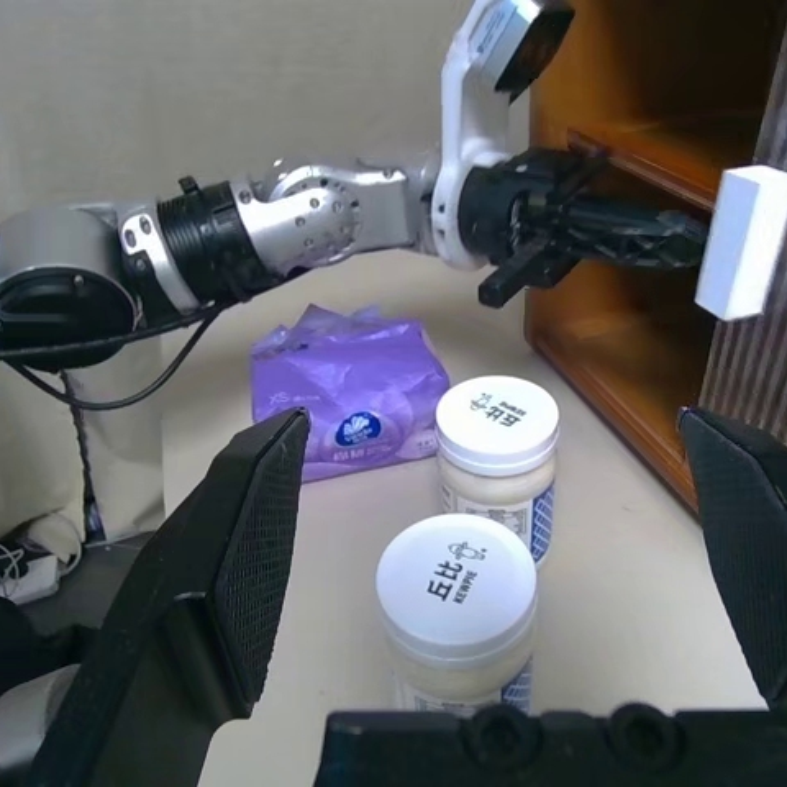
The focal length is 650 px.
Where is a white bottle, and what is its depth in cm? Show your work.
Pixel: (454, 574)
Edge pixels: (382, 615), (535, 615)
Span in the image = 535 − 382 = 153 px
Physical span ≈ 4.4 cm
Depth = focal length × physical span / span in the image = 650 × 4.4 / 153 = 18.7 cm
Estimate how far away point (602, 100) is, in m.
0.35
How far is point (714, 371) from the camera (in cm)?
27.5
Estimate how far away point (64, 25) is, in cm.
76.4
